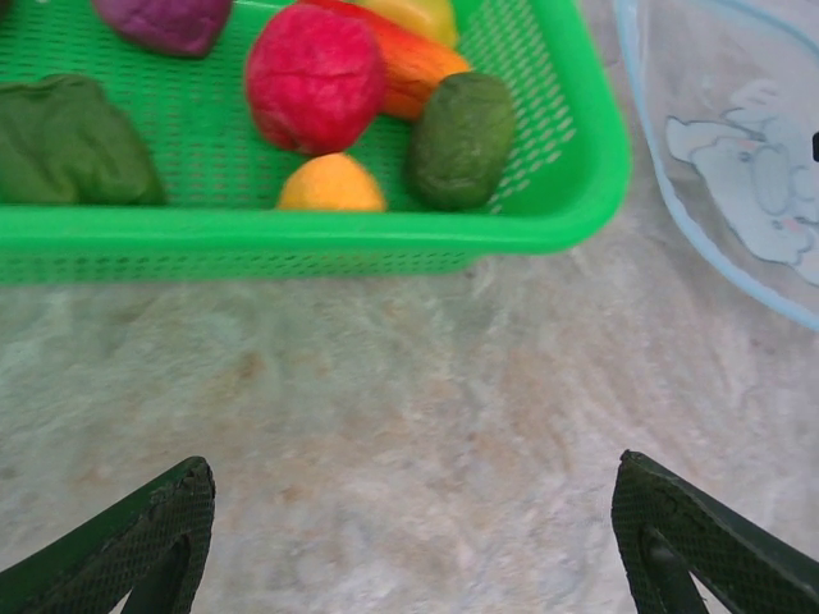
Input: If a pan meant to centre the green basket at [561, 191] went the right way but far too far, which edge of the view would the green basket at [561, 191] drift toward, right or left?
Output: left
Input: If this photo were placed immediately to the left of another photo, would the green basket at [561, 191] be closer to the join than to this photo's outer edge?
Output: yes
